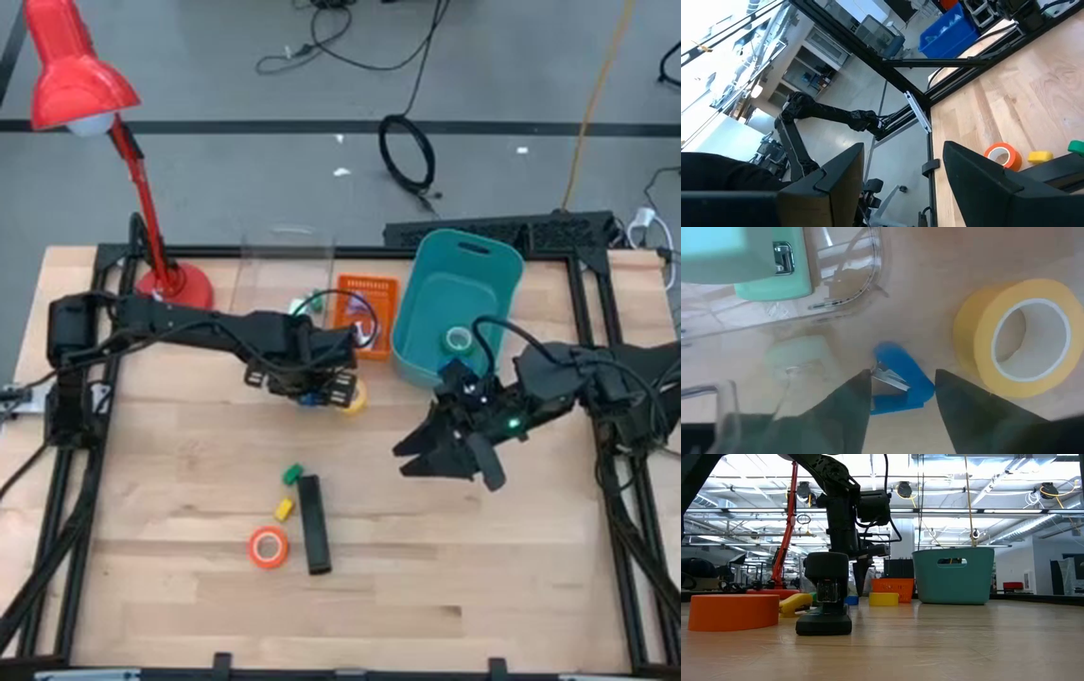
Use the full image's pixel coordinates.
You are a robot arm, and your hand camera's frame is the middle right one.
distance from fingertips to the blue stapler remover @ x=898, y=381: 0.003m.
